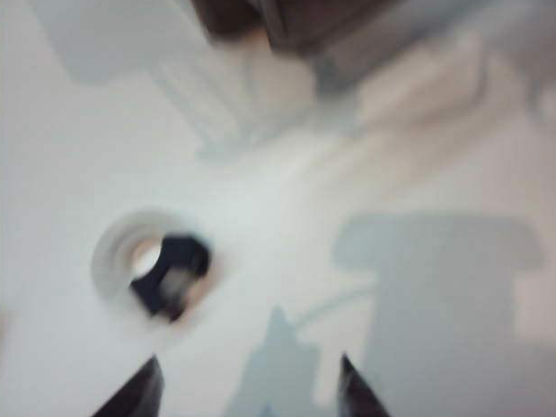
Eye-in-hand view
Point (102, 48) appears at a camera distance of 274 millimeters.
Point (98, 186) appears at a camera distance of 227 millimeters.
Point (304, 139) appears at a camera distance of 215 millimeters.
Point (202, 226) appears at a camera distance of 205 millimeters.
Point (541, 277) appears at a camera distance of 164 millimeters.
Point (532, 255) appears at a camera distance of 169 millimeters.
